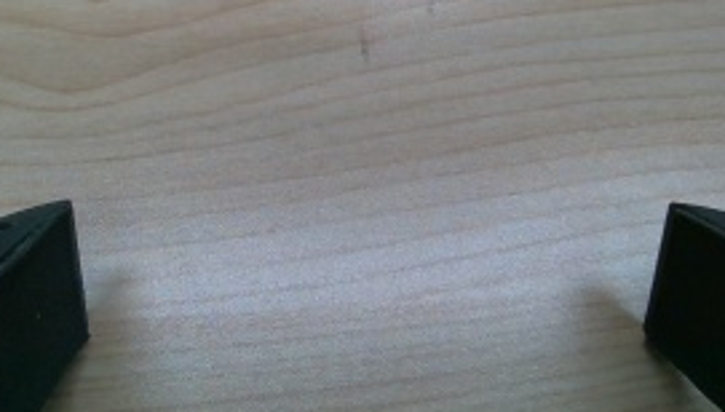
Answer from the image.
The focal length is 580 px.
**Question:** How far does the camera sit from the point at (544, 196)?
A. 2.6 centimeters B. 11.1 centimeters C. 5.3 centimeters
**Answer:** B

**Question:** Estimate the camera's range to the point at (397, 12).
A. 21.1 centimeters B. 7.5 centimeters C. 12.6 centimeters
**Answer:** C

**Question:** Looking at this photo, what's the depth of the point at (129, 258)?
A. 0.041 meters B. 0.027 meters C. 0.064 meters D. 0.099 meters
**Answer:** D

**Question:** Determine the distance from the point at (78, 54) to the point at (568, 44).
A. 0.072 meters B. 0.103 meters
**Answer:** B

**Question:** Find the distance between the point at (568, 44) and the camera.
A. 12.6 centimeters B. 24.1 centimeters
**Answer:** A

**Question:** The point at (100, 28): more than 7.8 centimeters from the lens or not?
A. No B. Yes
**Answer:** B

